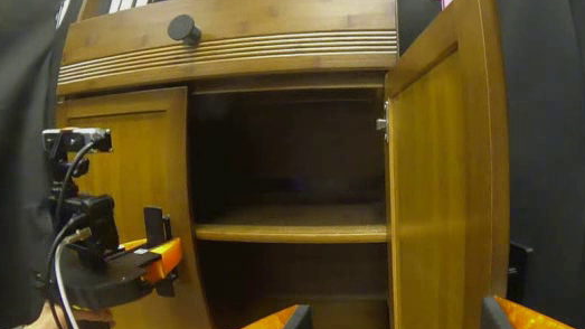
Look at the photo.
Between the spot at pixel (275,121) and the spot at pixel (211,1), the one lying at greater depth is the spot at pixel (275,121).
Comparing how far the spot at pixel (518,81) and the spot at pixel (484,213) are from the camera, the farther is the spot at pixel (518,81).
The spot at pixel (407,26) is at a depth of 97.3 centimetres.
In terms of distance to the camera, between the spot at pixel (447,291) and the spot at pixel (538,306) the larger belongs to the spot at pixel (538,306).
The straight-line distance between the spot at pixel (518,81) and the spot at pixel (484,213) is 97.1 centimetres.
